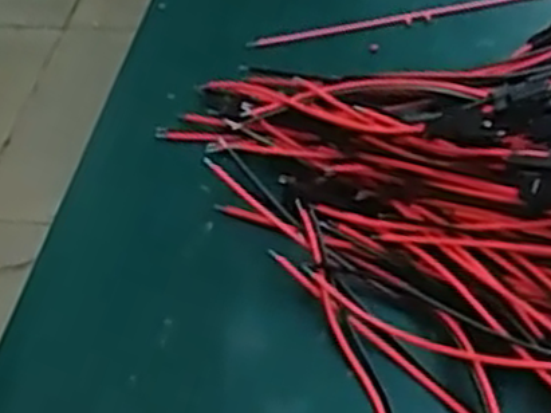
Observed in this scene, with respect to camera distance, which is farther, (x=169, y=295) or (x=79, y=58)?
(x=79, y=58)

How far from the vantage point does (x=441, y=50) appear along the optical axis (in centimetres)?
31.3

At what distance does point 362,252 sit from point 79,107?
51.93 inches

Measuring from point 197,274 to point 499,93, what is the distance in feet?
0.328

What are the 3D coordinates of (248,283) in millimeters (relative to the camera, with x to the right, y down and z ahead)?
(-7, 21, 258)

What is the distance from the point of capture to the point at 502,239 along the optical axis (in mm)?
239

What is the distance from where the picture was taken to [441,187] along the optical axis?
0.825ft

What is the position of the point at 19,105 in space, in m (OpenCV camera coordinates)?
(-0.365, -0.143, 1.412)

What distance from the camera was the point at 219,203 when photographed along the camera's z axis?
281 mm

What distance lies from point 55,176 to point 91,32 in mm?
272

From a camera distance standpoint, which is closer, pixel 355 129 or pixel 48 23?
pixel 355 129

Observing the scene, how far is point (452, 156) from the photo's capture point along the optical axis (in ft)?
0.838

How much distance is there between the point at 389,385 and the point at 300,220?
0.166ft

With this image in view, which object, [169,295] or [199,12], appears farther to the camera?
[199,12]

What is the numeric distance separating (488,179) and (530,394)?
57 mm

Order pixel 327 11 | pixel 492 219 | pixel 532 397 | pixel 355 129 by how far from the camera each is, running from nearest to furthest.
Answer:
pixel 532 397, pixel 492 219, pixel 355 129, pixel 327 11

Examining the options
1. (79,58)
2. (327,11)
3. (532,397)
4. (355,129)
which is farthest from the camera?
(79,58)

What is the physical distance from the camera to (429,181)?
0.255m

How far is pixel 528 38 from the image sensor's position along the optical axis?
1.020 feet

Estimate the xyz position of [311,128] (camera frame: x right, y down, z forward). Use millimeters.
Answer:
(11, -22, 278)

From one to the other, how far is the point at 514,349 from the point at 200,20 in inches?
6.64

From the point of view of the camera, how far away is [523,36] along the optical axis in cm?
31.4

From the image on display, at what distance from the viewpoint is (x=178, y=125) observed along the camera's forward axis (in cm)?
30.2
